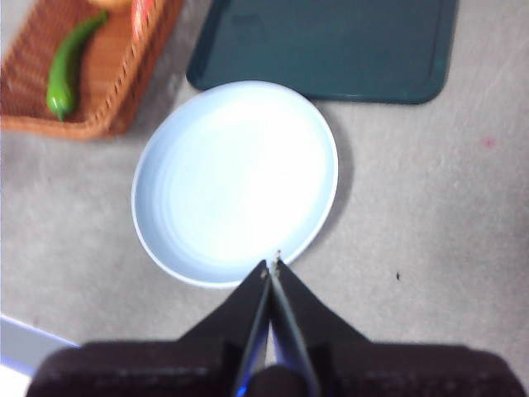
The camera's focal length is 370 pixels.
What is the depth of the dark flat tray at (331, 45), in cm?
38.6
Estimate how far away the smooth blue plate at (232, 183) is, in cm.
34.3
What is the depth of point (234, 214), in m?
0.35
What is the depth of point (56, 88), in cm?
42.4
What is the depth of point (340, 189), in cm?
32.8
